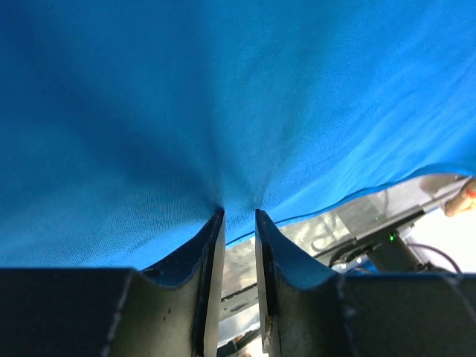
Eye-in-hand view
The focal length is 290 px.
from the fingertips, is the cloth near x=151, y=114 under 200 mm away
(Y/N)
Y
